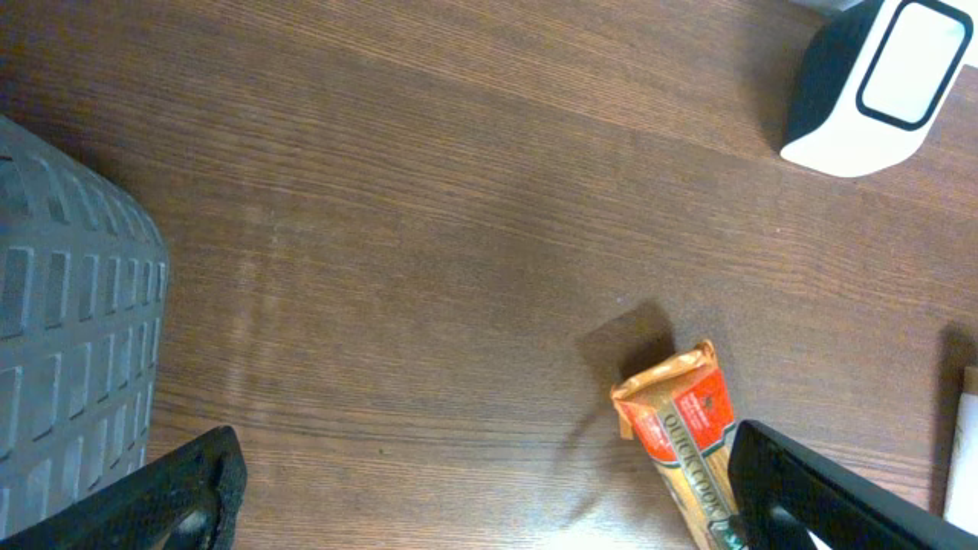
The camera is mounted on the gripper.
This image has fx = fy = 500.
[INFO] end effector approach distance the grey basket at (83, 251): 102mm
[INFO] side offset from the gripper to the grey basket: 156mm left
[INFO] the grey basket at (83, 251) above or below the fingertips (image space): above
